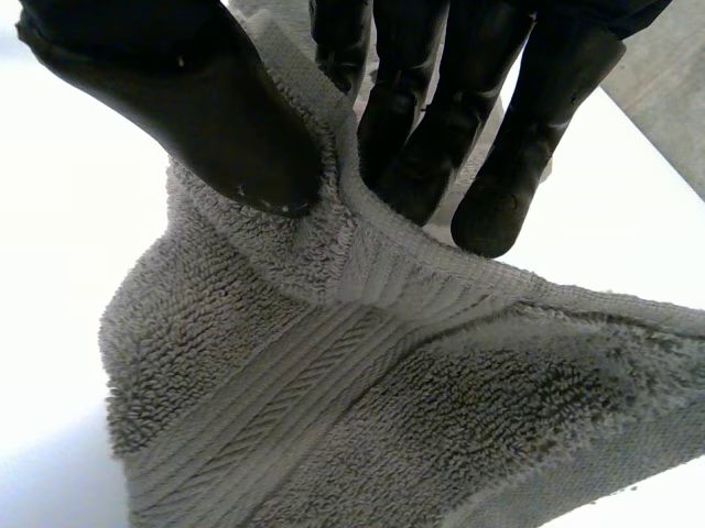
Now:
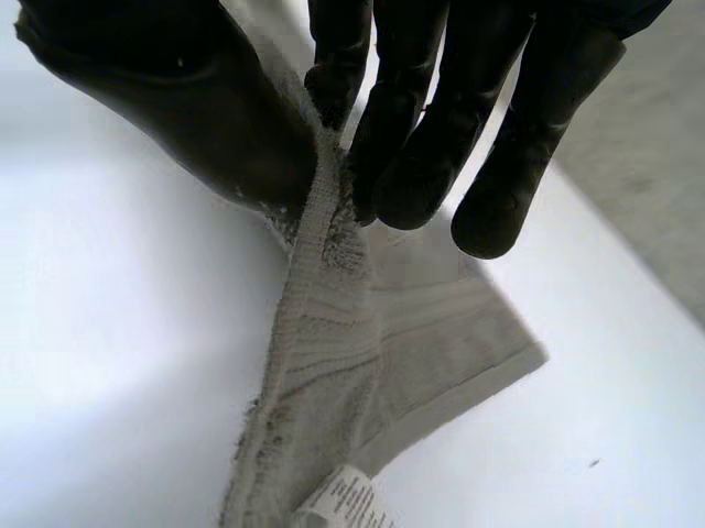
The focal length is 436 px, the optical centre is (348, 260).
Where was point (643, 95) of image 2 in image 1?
out of view
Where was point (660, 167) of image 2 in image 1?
out of view
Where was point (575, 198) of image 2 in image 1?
[691, 198]
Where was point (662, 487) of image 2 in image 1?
out of view
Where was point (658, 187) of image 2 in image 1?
out of view
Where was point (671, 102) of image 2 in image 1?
out of view
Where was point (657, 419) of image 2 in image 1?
out of view
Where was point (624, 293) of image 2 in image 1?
out of view
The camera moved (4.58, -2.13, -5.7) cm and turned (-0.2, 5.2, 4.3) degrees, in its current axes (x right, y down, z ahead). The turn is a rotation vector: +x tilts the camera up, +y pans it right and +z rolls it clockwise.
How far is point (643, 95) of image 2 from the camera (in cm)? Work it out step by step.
Match in image 1: out of view, so can't triangulate
Depth: about 60.8 cm
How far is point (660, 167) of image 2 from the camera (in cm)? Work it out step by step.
Match in image 1: out of view, so can't triangulate
Depth: about 61.3 cm
